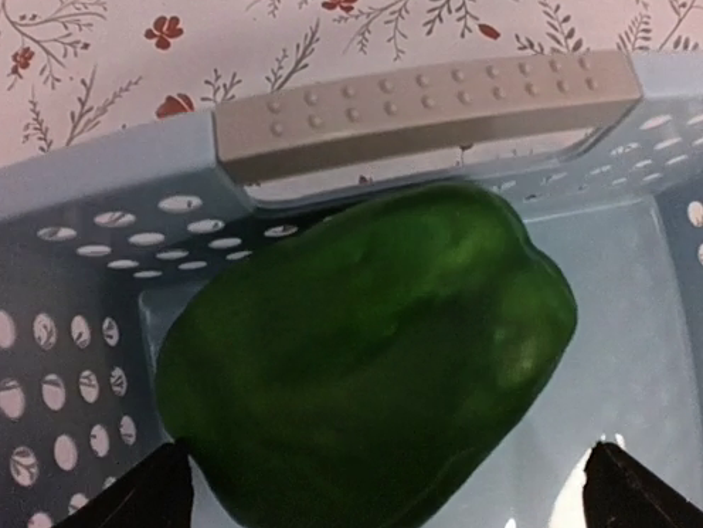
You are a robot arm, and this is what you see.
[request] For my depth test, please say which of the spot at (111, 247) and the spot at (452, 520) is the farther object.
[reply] The spot at (452, 520)
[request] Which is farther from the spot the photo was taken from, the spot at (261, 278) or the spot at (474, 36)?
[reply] The spot at (474, 36)
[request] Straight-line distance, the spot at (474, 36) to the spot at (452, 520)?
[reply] 18.5 centimeters
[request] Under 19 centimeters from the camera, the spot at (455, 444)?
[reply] Yes
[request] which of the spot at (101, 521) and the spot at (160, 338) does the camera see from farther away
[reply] The spot at (160, 338)
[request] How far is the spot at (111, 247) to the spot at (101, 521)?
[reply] 6.4 centimeters
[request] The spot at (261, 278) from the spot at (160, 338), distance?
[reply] 8.0 centimeters
